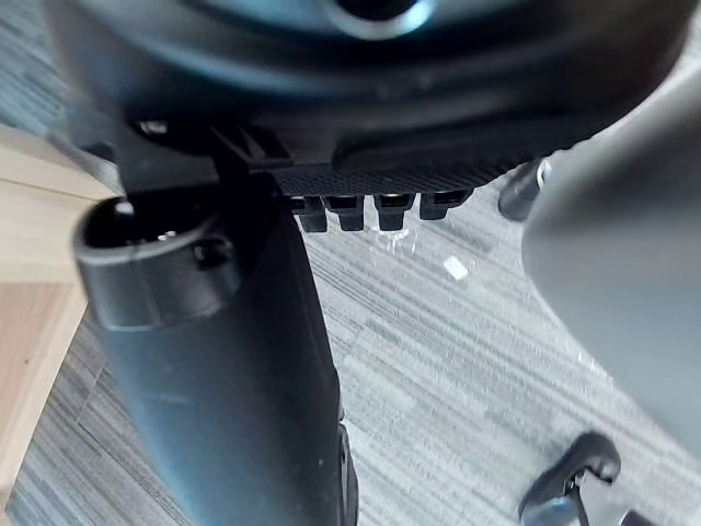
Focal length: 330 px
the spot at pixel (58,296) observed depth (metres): 0.757
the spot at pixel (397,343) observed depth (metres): 0.569
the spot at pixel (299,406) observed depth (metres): 0.061
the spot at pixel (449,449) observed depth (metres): 0.540
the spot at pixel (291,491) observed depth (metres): 0.064
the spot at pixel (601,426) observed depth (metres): 0.477
